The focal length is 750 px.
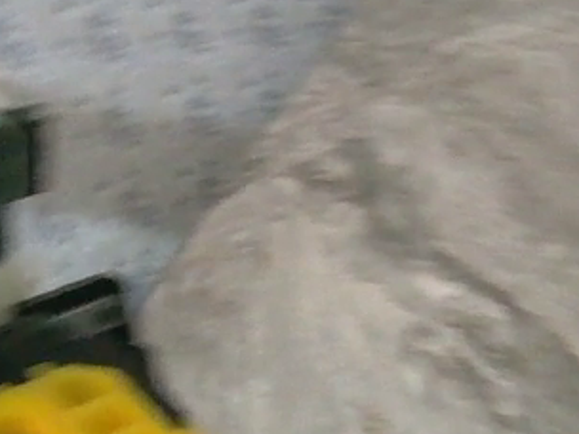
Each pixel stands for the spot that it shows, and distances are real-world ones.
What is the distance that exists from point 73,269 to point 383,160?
0.348 m

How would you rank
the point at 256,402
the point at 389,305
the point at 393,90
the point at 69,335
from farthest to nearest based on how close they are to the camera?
the point at 393,90 → the point at 256,402 → the point at 389,305 → the point at 69,335

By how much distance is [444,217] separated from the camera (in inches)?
20.29

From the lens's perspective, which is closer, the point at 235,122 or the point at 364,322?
the point at 364,322

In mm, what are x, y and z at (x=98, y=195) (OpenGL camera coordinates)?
(-190, 22, -746)

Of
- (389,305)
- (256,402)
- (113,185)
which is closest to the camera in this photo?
(389,305)

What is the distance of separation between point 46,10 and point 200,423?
38.7 centimetres

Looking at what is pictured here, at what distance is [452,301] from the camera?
1.556 ft

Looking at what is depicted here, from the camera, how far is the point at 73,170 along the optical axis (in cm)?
72.5

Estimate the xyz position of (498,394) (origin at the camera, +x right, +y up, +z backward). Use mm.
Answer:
(119, -101, -419)

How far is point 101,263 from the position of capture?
76.9 centimetres

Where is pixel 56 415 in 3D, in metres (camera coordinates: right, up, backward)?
(-0.053, -0.045, -0.168)

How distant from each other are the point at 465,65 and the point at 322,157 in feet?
0.474

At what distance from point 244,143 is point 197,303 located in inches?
8.50

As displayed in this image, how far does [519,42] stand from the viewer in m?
0.555

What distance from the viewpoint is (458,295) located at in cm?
47.3

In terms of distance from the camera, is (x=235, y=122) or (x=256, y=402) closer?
(x=256, y=402)

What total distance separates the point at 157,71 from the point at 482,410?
473mm

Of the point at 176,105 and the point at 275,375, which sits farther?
the point at 176,105

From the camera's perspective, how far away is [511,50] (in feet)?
1.826

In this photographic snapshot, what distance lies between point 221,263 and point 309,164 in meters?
0.119

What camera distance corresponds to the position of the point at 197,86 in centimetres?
76.4

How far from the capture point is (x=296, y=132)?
69.8cm
